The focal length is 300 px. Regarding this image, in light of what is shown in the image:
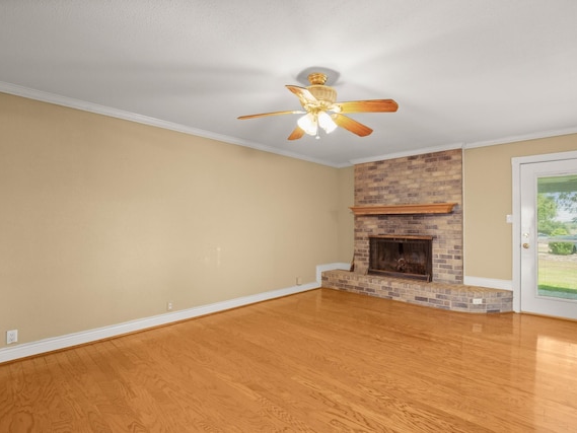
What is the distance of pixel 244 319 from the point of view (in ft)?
13.1

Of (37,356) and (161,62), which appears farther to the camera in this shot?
(37,356)

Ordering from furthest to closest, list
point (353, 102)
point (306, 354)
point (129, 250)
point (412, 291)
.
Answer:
point (412, 291)
point (129, 250)
point (306, 354)
point (353, 102)

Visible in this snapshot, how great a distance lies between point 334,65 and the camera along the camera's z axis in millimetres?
2365

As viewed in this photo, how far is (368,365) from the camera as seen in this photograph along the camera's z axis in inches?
105

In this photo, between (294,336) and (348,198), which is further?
(348,198)

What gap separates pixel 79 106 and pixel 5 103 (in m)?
0.56

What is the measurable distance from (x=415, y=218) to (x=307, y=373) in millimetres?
3590

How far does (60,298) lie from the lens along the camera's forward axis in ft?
10.1

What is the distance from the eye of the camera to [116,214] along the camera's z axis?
3.46 m

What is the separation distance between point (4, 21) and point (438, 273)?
18.4 ft

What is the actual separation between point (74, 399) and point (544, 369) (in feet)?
12.3

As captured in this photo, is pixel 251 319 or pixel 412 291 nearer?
pixel 251 319

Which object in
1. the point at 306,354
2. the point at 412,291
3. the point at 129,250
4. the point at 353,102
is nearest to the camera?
the point at 353,102

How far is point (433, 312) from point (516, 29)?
3530 mm

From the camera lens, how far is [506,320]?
3.88 meters

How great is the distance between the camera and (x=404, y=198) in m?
5.33

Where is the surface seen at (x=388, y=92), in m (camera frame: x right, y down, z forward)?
(0.96, -1.17, 2.84)

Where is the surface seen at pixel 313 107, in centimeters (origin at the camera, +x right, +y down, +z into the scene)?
(22, -91, 252)

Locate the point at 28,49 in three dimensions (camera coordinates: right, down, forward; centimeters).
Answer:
(-188, -121, 227)

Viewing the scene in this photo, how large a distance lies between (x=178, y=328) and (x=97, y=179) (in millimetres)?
1927

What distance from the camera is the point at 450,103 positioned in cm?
312

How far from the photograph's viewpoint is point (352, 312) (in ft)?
14.0
